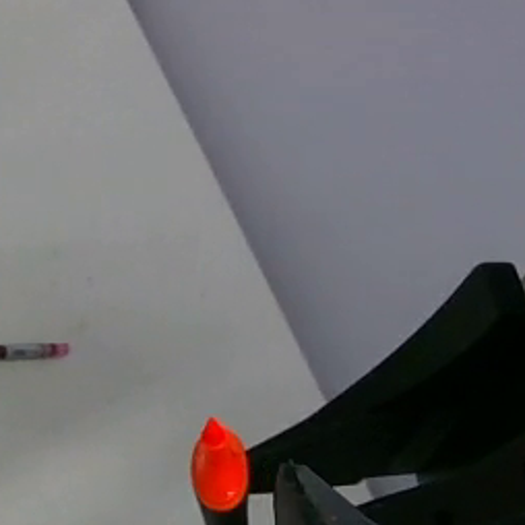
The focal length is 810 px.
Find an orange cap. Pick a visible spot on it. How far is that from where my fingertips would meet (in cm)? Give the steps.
Where the fingertips would meet: pixel (132, 477), depth ≈ 14.9 cm
Orange cap: pixel (220, 468), depth ≈ 23.2 cm
Ahead = object depth - fingertip depth = 23.2 - 14.9 = 8.3 cm
Right of the fingertips ≈ 2.2 cm
Down from the fingertips ≈ 0.7 cm
Total distance = √(ahead² + right² + down²) = √(8.3² + 2.2² + 0.7²) = 8.6 cm
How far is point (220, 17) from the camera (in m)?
0.859
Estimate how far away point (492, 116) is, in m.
0.742
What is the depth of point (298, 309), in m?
0.893
